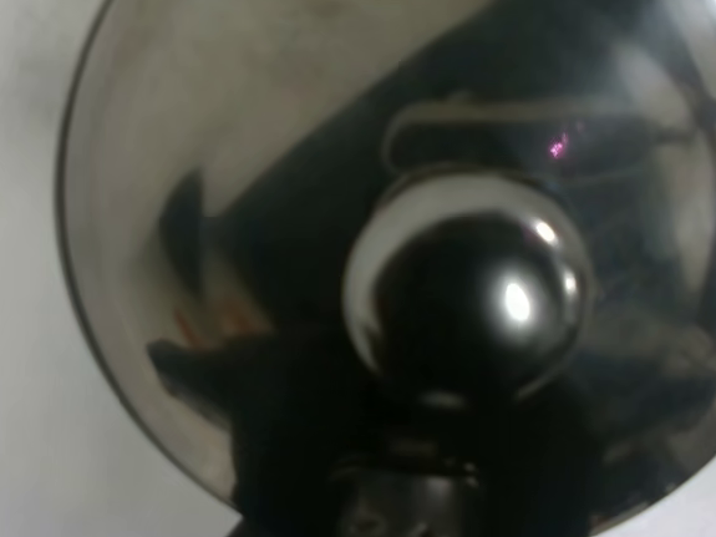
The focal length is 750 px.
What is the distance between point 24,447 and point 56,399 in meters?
0.018

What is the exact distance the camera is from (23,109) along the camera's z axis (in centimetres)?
20.1

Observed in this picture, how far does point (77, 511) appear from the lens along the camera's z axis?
0.716 feet

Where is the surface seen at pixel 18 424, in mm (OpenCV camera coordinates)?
(-96, 44, 216)

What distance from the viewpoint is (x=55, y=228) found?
20.4 cm

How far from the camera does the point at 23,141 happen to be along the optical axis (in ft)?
0.665

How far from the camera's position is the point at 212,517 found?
0.214m

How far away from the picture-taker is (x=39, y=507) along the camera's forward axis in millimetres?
219

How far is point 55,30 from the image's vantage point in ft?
0.648

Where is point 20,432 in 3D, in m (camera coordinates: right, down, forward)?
(-0.095, 0.047, 0.216)

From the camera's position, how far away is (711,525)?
0.656 feet

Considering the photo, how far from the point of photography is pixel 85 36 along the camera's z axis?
0.196 meters

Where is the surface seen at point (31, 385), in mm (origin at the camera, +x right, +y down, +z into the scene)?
(-91, 33, 213)
